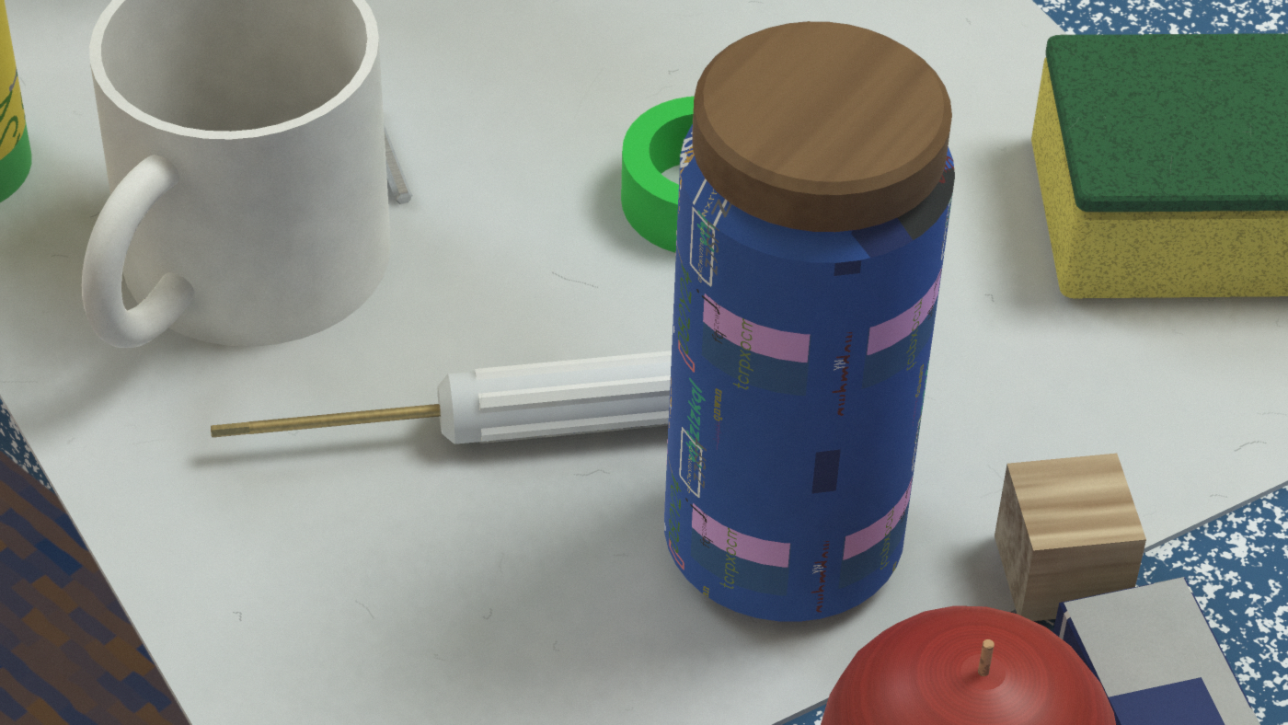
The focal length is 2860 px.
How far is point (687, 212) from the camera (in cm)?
64.1
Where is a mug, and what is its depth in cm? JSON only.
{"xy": [236, 197], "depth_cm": 74.3}
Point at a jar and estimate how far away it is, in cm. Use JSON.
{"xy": [803, 316], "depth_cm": 63.5}
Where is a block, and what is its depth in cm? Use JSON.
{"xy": [1067, 532], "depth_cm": 70.8}
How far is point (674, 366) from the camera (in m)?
0.684
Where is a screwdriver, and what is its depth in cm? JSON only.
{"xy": [522, 401], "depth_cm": 74.8}
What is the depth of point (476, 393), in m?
0.748
